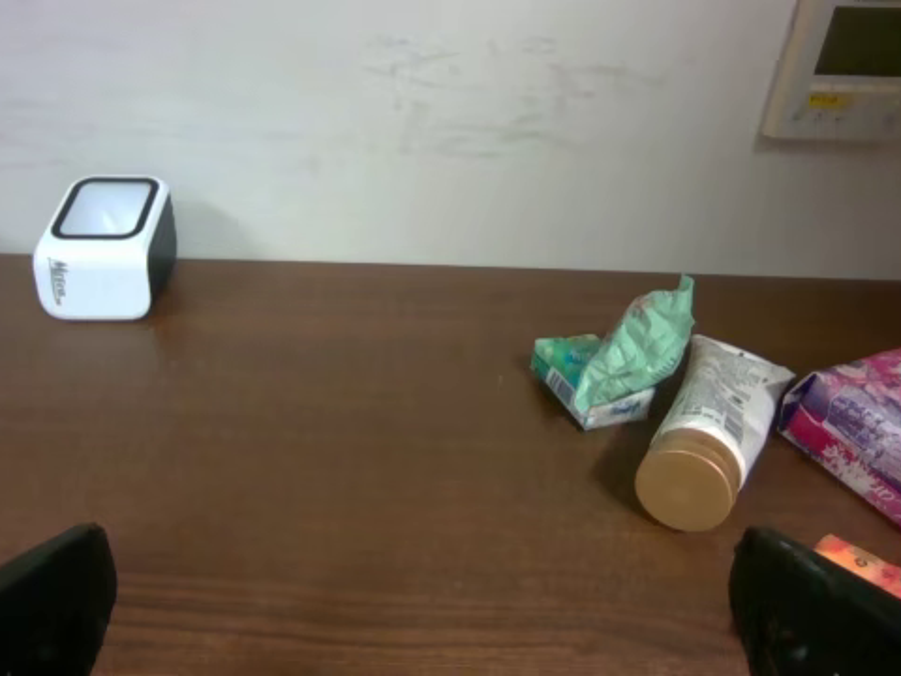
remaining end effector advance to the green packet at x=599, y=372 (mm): 262
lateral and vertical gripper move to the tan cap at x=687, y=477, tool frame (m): 0.140 right, 0.125 down
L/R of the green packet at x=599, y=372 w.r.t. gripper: right
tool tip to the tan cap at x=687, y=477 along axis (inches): 7.2
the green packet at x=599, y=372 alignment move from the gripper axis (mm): 113 right, 106 down
